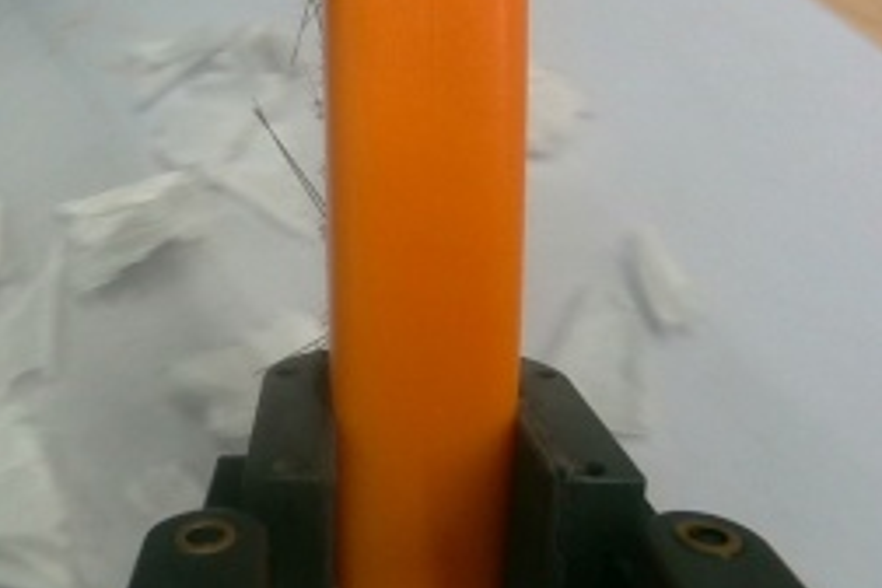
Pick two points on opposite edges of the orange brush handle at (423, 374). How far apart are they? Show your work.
True span ≈ 2.1 cm
Endpoints: (334, 374), (516, 374)
Span in pixels = 516 − 334 = 182 px
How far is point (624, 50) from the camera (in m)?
0.319
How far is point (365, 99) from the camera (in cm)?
8.0
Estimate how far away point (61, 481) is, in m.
0.222
